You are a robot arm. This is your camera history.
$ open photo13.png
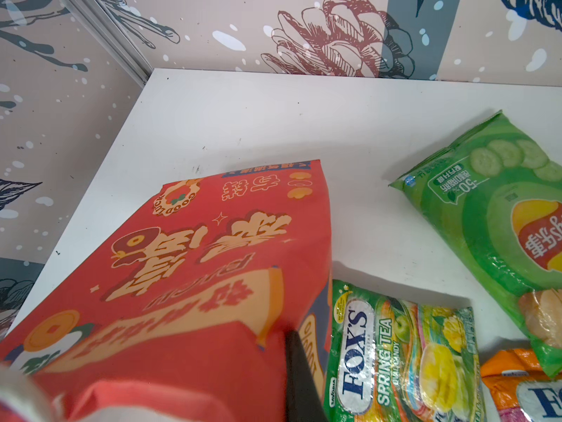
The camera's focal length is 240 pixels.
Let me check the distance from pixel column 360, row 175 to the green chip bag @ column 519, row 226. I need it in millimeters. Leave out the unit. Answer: 177
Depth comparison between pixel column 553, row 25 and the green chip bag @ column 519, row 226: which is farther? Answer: pixel column 553, row 25
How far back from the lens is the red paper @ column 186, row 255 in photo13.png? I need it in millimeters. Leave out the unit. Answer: 183
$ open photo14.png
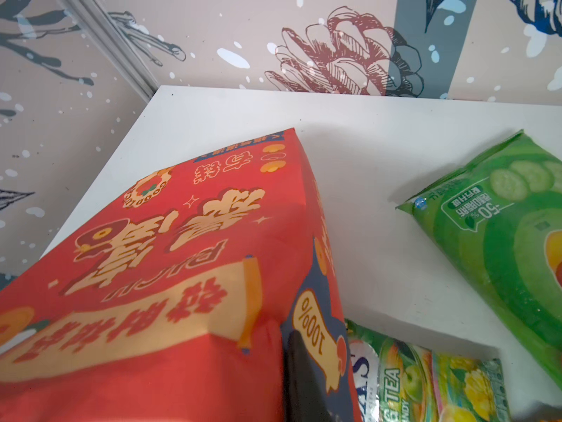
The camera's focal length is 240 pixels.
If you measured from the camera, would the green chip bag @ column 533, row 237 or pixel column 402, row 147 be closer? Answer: green chip bag @ column 533, row 237
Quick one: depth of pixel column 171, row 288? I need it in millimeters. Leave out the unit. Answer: 102
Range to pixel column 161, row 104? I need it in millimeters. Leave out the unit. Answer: 530
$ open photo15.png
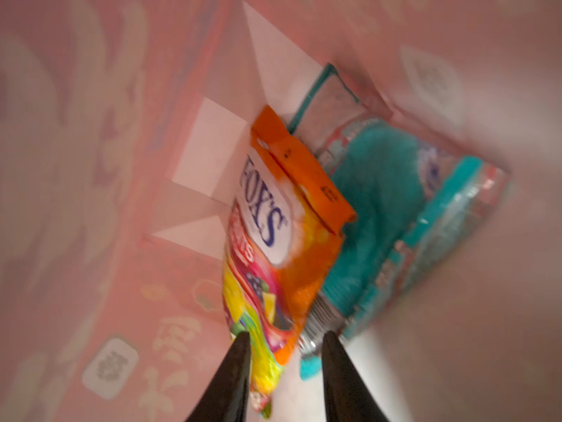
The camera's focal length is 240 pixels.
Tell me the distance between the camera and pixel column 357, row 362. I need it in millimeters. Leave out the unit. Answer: 150
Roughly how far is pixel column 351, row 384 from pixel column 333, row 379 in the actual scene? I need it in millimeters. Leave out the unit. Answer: 8
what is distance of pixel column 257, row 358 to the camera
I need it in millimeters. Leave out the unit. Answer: 141
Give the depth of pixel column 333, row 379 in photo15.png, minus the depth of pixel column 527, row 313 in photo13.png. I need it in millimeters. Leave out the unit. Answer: -145
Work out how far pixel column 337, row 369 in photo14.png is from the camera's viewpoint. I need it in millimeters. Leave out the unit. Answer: 103
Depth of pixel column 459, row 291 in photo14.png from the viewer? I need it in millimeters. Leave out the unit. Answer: 241
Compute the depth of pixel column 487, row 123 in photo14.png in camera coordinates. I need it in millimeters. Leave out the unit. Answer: 306
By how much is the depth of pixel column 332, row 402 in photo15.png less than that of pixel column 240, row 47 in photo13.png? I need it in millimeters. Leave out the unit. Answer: 374
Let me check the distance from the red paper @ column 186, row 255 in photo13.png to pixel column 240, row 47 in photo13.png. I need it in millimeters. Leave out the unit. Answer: 421
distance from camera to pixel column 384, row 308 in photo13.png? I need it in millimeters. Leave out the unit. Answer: 254
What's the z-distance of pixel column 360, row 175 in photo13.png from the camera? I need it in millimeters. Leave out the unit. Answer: 343
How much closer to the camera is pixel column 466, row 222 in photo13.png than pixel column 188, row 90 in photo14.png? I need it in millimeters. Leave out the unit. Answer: 276
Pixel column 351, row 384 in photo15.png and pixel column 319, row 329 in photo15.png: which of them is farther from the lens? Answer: pixel column 319, row 329 in photo15.png
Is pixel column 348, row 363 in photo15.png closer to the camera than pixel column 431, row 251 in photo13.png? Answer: yes
